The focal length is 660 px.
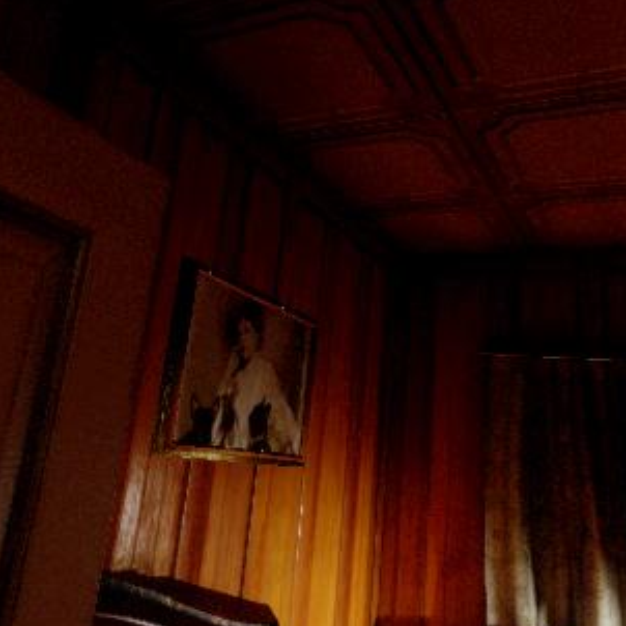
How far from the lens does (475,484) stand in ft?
12.2

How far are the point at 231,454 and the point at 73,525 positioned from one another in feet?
5.24

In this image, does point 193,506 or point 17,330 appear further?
point 193,506

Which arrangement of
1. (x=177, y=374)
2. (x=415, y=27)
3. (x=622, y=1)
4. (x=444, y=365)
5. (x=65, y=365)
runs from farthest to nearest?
(x=444, y=365) → (x=177, y=374) → (x=415, y=27) → (x=622, y=1) → (x=65, y=365)

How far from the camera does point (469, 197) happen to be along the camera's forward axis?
10.3 feet

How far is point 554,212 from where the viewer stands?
3.22 metres

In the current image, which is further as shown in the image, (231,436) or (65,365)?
(231,436)

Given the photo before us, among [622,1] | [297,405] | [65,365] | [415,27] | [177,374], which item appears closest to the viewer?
[65,365]

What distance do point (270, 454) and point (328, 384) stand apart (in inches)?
25.5

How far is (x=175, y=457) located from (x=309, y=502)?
3.42ft

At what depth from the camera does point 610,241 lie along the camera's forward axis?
140 inches

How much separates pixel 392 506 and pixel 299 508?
1.03 metres

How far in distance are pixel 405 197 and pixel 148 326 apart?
160 centimetres

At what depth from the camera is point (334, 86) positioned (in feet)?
7.32

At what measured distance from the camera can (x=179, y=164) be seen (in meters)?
2.19

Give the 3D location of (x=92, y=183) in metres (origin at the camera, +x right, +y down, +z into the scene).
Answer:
(-0.32, -0.19, 0.91)

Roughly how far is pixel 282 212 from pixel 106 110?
111 centimetres

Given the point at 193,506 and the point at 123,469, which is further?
the point at 193,506

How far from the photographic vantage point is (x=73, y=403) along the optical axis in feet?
2.94

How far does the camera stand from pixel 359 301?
11.9 feet

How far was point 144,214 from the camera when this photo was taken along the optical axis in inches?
39.8

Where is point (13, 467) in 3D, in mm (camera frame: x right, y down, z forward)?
(-377, 190, 829)

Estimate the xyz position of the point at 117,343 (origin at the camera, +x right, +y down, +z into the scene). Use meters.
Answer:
(-0.29, 0.04, 0.97)
